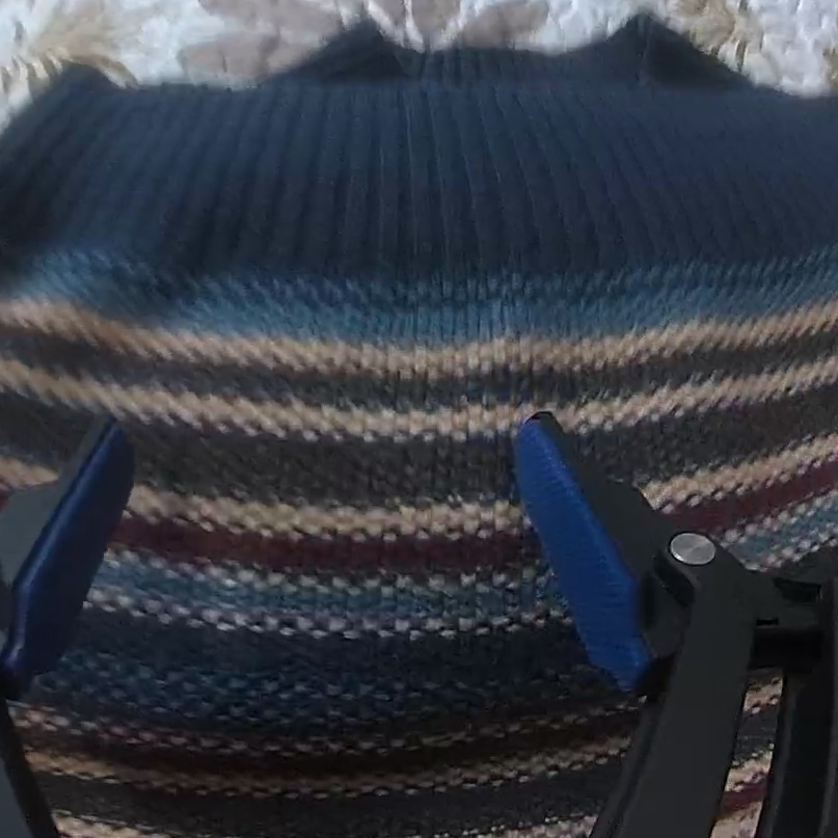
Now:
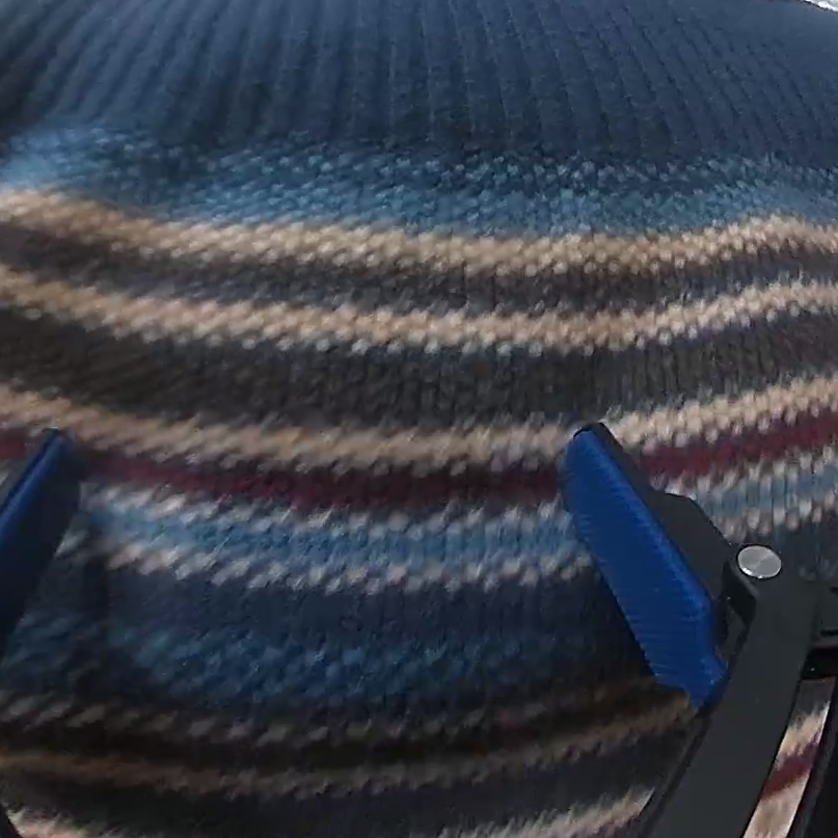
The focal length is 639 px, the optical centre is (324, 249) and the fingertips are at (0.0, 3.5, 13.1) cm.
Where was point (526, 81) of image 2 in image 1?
[468, 204]
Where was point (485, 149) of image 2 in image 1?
[424, 268]
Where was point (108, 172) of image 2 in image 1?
[110, 288]
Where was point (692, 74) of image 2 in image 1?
[628, 184]
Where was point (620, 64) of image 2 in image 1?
[558, 182]
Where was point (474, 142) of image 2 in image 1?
[415, 263]
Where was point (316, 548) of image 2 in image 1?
[274, 602]
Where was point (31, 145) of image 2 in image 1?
[47, 263]
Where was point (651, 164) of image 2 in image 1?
[578, 275]
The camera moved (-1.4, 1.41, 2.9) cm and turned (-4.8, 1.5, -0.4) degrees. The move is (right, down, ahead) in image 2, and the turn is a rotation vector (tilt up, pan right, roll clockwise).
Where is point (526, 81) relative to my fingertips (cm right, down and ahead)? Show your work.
Same point in image 1: (468, 204)
Lens distortion: too large to triangulate
Depth: about 14.8 cm
Right of the camera: about 5.0 cm
Down from the camera: about -4.1 cm
From the fingertips = (right, down, depth) - fingertips = (5.0, -4.1, 14.8) - (0.0, 3.5, 13.1) = (5.0, -7.6, 1.7) cm
Between the fingers? no
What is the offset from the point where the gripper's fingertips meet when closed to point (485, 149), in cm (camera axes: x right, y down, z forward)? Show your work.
Same point in image 1: (424, 268)
Lens distortion: small
Corrected for the turn = (424, 268) rotated by (4.8, -1.5, 0.4) degrees = (407, 215)
Disparity in x = 407 - 485 = -78 px
Pixels from centre = 407 - 324 = 83 px
Depth = (focal length * move right - pixels from centre * move ahead) / disparity = (639 * (-1.4) - 83 * 2.9) / (-78) = (-894.6 - 240.7) / (-78) = -1135.3 / (-78) = 14.6 cm
Right of the camera: about 3.8 cm
Down from the camera: about -2.4 cm
From the fingertips = (right, down, depth) - fingertips = (3.8, -2.4, 14.6) - (0.0, 3.5, 13.1) = (3.8, -5.9, 1.5) cm
Between the fingers? no
